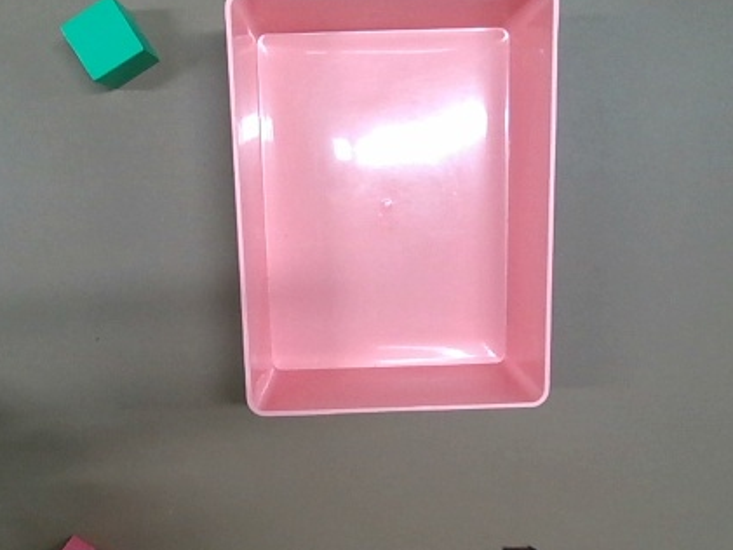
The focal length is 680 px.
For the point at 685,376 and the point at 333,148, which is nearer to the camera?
the point at 333,148

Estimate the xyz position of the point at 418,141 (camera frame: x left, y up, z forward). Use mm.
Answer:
(-46, 116, 602)

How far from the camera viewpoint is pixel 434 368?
622 mm

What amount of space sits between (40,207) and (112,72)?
0.14 m

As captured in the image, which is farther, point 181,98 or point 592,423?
point 592,423

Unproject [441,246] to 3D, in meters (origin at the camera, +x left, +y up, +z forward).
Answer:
(-0.067, 0.025, 0.616)

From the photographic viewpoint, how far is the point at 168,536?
0.65 meters

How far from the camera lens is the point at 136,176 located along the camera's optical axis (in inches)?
23.54

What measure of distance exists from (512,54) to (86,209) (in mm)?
397

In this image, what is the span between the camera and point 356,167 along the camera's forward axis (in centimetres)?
60.4

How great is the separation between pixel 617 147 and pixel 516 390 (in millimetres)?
236

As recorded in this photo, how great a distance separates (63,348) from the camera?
61.6cm

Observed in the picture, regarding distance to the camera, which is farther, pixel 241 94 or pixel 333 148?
pixel 333 148

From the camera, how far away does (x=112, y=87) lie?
22.94 inches

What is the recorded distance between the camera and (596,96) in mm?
604

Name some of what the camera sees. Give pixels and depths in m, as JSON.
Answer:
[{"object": "green cube", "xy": [110, 40], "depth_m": 0.535}, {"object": "pink tray", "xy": [389, 199], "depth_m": 0.609}]

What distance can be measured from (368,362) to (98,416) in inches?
10.31

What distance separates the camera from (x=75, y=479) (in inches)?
24.97
